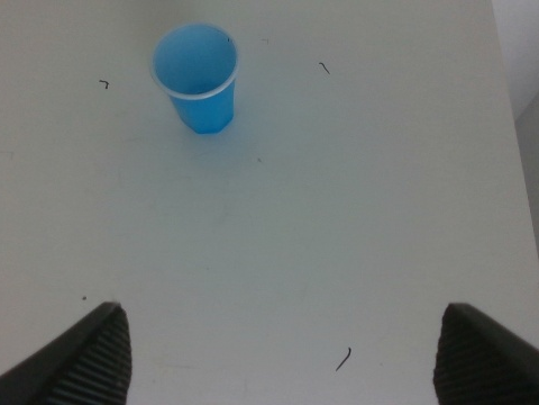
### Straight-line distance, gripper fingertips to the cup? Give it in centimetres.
37 cm

